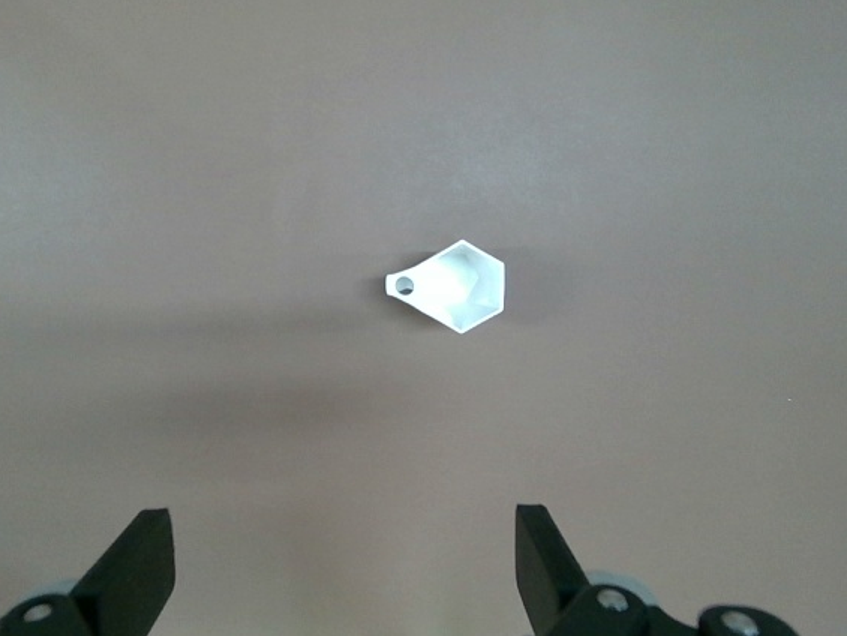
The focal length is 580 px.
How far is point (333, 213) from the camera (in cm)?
63.6
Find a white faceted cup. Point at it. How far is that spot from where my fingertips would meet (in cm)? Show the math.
Where the fingertips would meet: at (344, 516), depth ≈ 16.4 cm
White faceted cup: at (457, 288), depth ≈ 59.8 cm
Ahead = object depth − fingertip depth = 59.8 − 16.4 = 43.4 cm
Right of the fingertips ≈ 8.8 cm
Down from the fingertips ≈ -7.7 cm
Total distance = √(ahead² + right² + down²) = √(43.4² + 8.8² + (-7.7)²) = 44.9 cm
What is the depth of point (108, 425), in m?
0.679
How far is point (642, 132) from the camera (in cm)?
61.3
